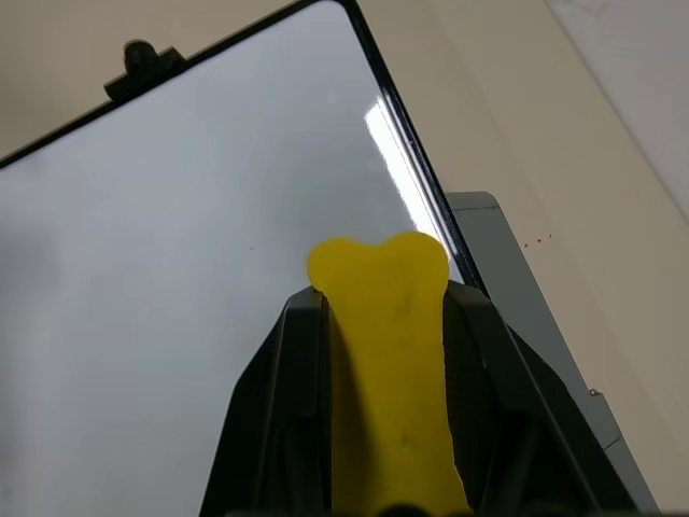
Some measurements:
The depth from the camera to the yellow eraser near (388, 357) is 8.6 cm.
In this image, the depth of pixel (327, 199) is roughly 13.9 cm.
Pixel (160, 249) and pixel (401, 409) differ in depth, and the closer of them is pixel (401, 409).
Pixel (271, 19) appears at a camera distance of 15.5 cm.
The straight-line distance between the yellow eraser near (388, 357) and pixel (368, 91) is 9.5 cm.
